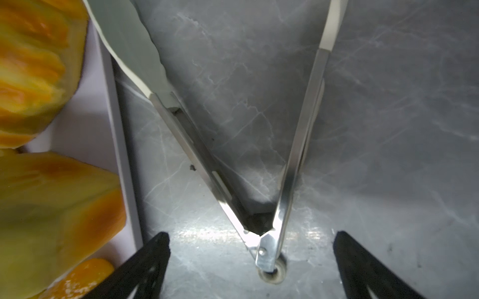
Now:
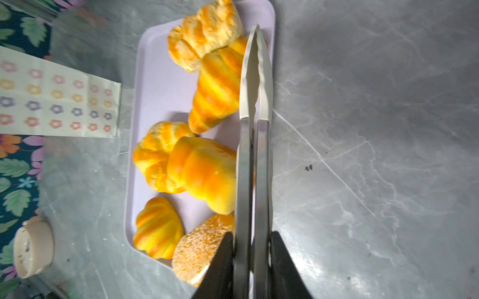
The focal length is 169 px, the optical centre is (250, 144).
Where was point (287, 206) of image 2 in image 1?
[179, 225]
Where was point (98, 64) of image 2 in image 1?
out of view
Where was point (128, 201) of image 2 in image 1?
out of view
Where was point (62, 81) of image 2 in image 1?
out of view
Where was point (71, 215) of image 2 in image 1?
out of view
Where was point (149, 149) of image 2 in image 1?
out of view
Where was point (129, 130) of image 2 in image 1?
out of view
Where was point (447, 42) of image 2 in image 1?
out of view
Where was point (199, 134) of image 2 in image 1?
[19, 148]
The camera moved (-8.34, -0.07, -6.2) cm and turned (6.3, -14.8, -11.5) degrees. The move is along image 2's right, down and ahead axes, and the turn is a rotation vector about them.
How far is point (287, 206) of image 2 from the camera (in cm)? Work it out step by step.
Same point in image 1: (179, 225)
Lens distortion: small
Without the rotation = (179, 225) rotated by (-6.3, 14.8, 11.5) degrees = (208, 230)
Parallax in x = 208 − 287 = -79 px
Pixels from centre = 208 − 250 = -42 px
Depth = (focal length × move right − pixels from centre × move ahead) / parallax = (169 × (-8.34) − (-42) × (-6.2)) / (-79) = (-1409.46 − 260.4) / (-79) = -1669.86 / (-79) = 21.1 cm
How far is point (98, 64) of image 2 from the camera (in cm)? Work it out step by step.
Same point in image 1: out of view, so can't triangulate
Estimated depth ≈ 40.2 cm
